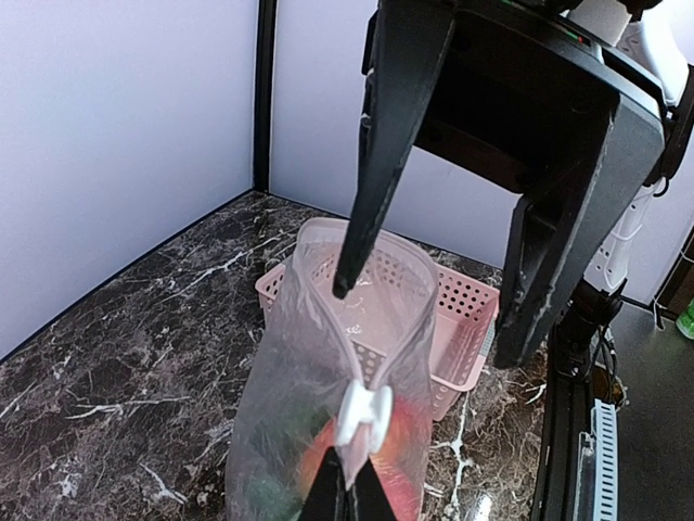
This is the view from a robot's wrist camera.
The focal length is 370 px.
What's the distance to point [580, 419] from the camera position?
The depth of point [580, 419] is 41.4 cm.
What depth does the camera see point [202, 49] at?
The picture puts point [202, 49] at a depth of 61.0 cm.
What's the range from the camera to point [470, 441]?
The camera is separated from point [470, 441] by 39.5 cm.
Determine whether point [441, 30] or point [69, 435] is closer to the camera.
Of point [441, 30] and point [69, 435], the shallower in depth is point [441, 30].
Is point [142, 54] farther from the camera than point [436, 197]? Yes or no?
no
distance point [441, 30] and point [580, 419]
Measured in 3D, the distance from point [441, 30] to point [580, 419] is 53.9 cm.
